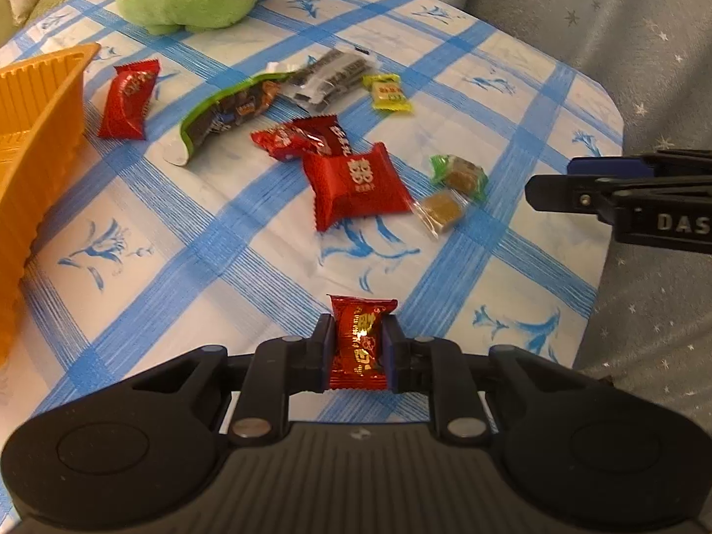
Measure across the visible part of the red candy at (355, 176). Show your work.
Actual size ~ 3.6 cm
Endpoints: (351, 154), (364, 216)
Size in the image = sqrt((364 - 351)**2 + (216 - 154)**2) = 63 px
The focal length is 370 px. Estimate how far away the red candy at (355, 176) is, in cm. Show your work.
Distance = focal length * actual size / size in the image = 370 * 3.6 / 63 = 21.1 cm
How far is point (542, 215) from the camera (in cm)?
23.8
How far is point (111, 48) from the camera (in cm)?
30.0
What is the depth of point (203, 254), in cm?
19.6
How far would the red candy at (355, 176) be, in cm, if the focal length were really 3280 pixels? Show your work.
Distance = focal length * actual size / size in the image = 3280 * 3.6 / 63 = 187.4 cm
